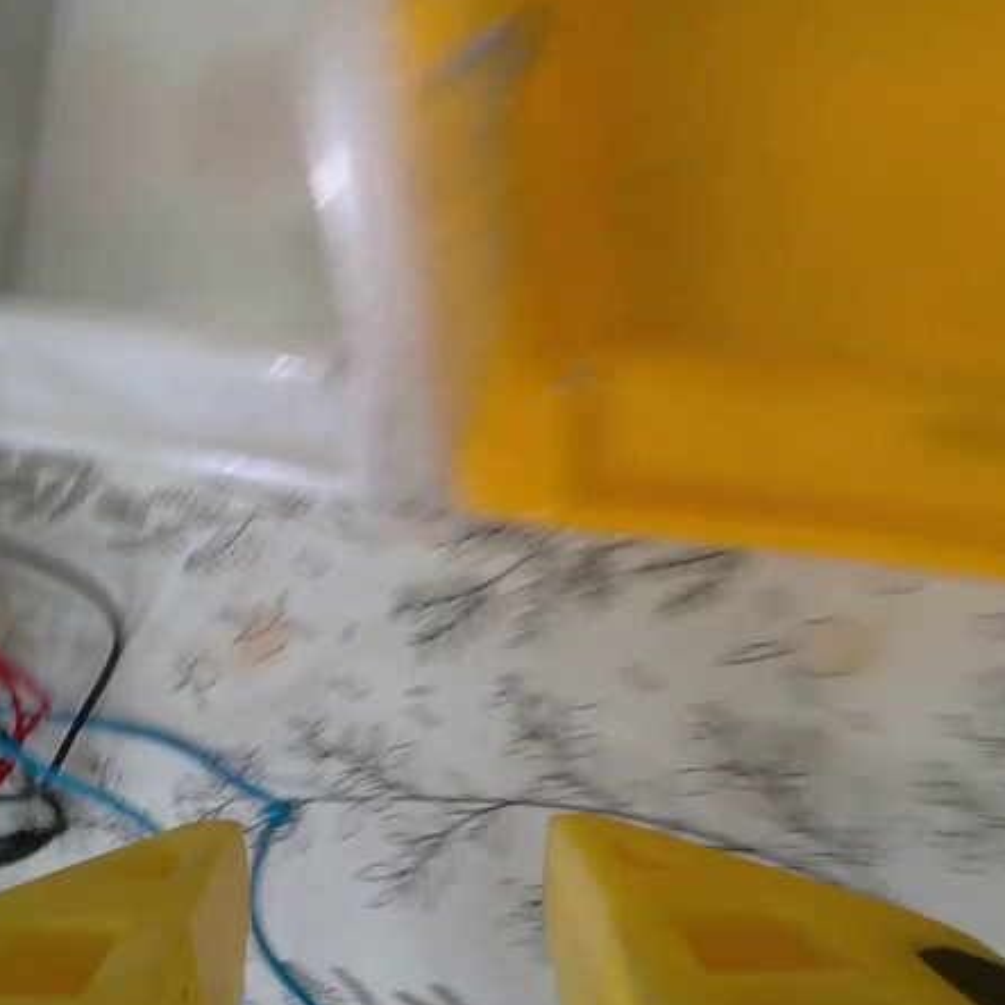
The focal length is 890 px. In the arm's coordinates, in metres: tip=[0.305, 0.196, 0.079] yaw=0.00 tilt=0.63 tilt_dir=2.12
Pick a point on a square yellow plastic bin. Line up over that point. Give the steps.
Square yellow plastic bin: pixel (804, 296)
Spot straight below the gripper: (520, 761)
Offset right in the picture ~ 0.047 m
Offset up in the picture ~ 0.073 m
Picture right, in the arm's axes = (cos(yaw), sin(yaw)) = (cos(0.00), sin(0.00)) = (1.000, 0.000)
Picture up, in the arm's axes = (-sin(yaw), cos(yaw)) = (0.000, 1.000)
Move = offset right * picture right + offset up * picture up = 0.047 * (1.000, 0.000) + 0.073 * (0.000, 1.000) = (0.047, 0.073) m
Goal = tip + move = (0.305, 0.196) + (0.047, 0.073) = (0.352, 0.269) m
Length of the move = sqrt(0.047**2 + 0.073**2) = 0.087 m
Lined up to begin with (within 0.02 m)? 0.087 >= 0.02, so no
